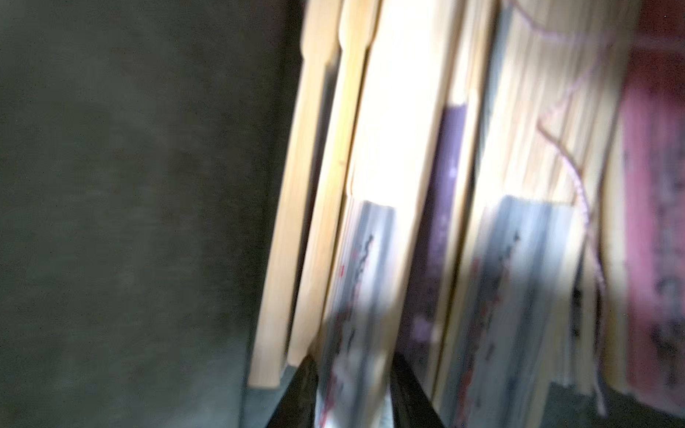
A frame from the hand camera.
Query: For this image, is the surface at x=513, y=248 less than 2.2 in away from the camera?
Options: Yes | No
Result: No
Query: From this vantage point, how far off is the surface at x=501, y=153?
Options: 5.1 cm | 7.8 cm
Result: 7.8 cm
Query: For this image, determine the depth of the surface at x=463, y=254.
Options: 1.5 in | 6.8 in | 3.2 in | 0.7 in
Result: 3.2 in
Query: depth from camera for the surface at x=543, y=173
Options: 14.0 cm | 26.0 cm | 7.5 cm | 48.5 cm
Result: 7.5 cm
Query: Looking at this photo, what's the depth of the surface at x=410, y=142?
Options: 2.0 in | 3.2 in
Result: 3.2 in
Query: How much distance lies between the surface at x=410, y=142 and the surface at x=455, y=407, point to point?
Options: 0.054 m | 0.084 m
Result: 0.084 m
